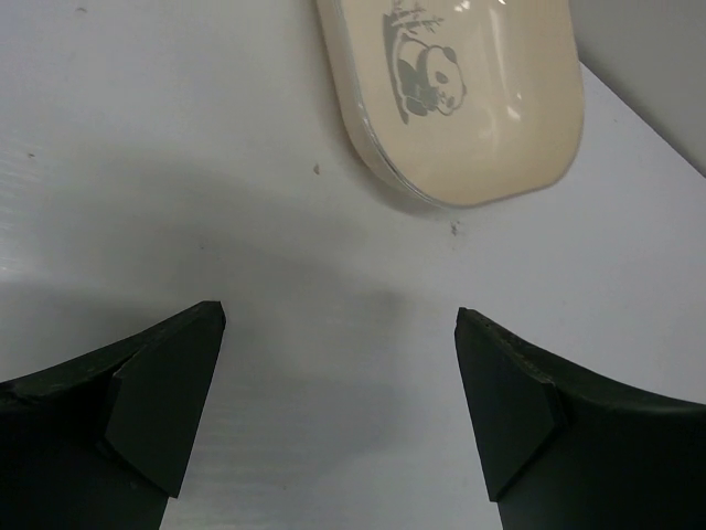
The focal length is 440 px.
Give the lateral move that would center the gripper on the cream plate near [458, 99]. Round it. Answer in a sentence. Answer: It's 6 cm to the right.
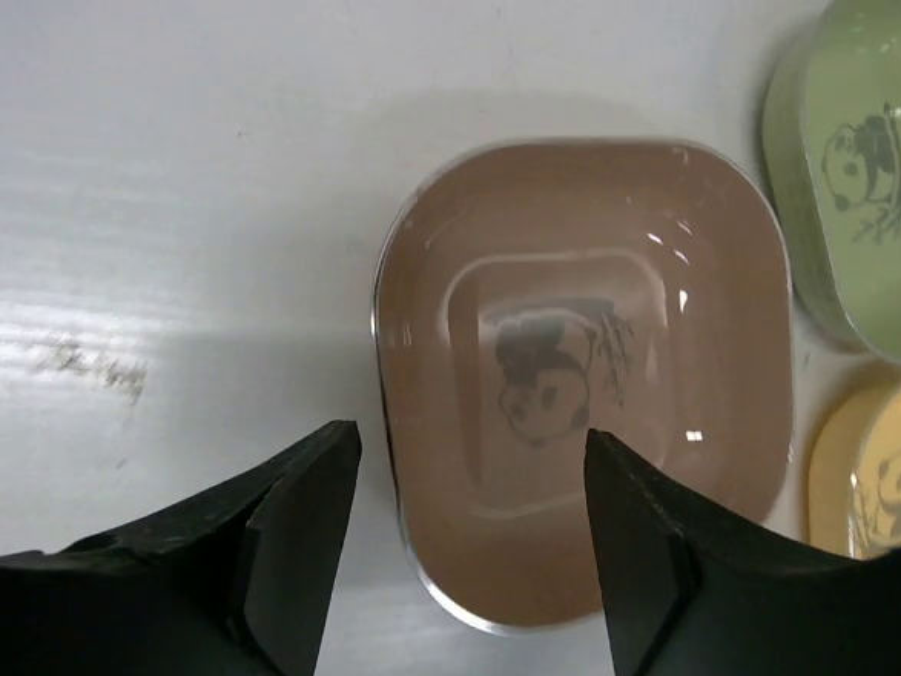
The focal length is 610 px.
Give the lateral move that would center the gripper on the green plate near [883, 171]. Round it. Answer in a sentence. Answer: It's 18 cm to the right.
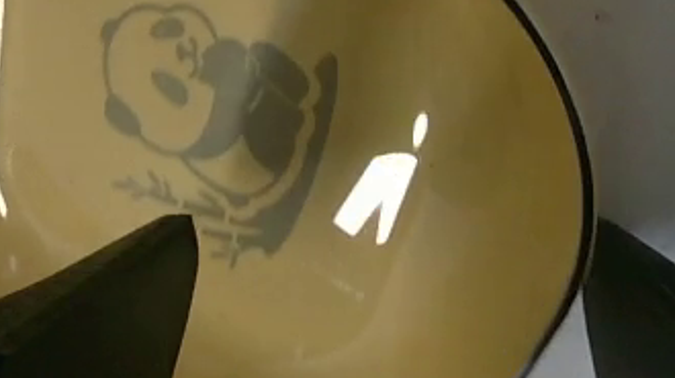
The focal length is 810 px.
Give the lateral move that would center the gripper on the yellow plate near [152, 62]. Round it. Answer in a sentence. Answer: It's 5 cm to the left.
